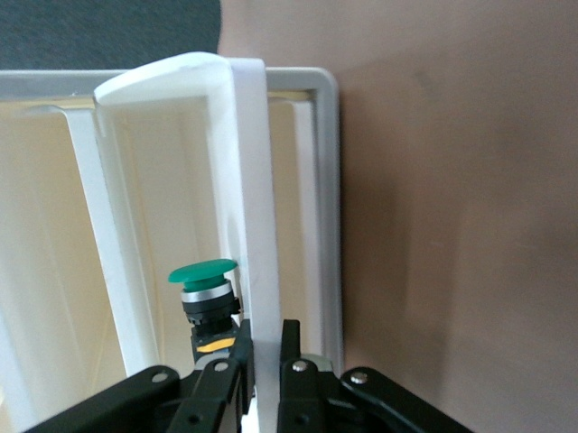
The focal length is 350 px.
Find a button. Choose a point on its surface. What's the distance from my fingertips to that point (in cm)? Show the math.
Where the fingertips would meet: pixel (269, 352), depth: about 16.4 cm
Button: pixel (205, 275), depth: about 17.1 cm
Ahead = object depth - fingertip depth = 17.1 - 16.4 = 0.7 cm
Right of the fingertips: about -3.2 cm
Down from the fingertips: about -3.5 cm
Distance = sqrt(ahead^2 + right^2 + down^2) = sqrt(0.7^2 + (-3.2)^2 + (-3.5)^2) = 4.8 cm
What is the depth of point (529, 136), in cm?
12.1
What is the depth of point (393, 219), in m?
0.202
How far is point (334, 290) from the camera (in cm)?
27.4
